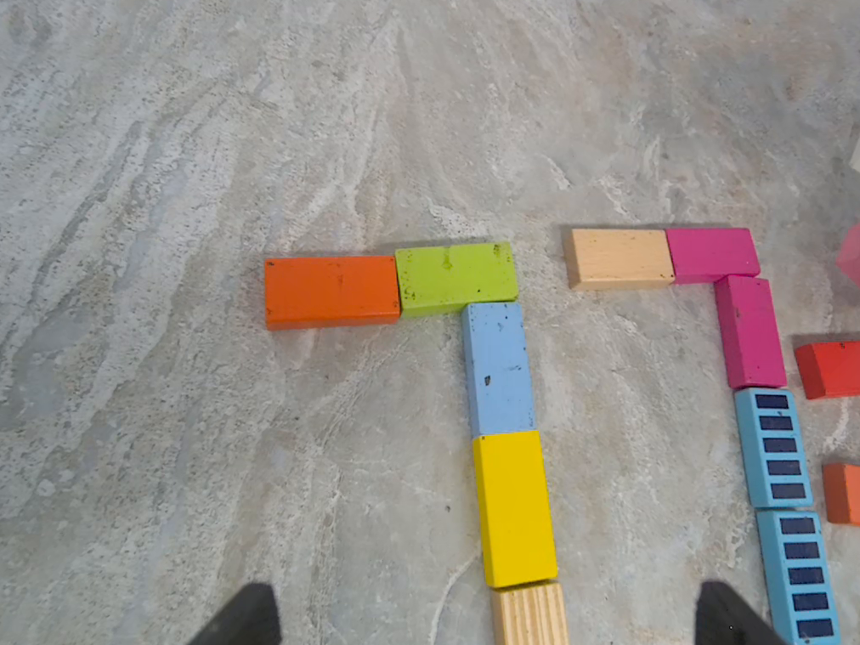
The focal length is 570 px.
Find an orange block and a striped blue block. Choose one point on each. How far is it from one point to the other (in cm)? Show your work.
Orange block: at (317, 290), depth ≈ 26.7 cm
Striped blue block: at (793, 545), depth ≈ 29.1 cm
Offset in the image plane ≈ 26.5 cm
Depth offset = 29.1 - 26.7 = 2.4 cm
Total distance = sqrt(offset in the image plane^2 + depth offset^2) = sqrt(26.5^2 + 2.4^2) = 26.6 cm
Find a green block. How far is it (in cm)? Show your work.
Pixel: (447, 276)
Opposite edges: (399, 284), (514, 270)
Apparent size = sqrt((514 - 399)^2 + (284 - 270)^2) = 116 px
Physical size ≈ 6.0 cm
Depth = focal length * physical size / apparent size = 570 * 6.0 / 116 = 29.5 cm
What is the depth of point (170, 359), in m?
0.255
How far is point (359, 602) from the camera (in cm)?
24.3
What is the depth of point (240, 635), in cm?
8.0
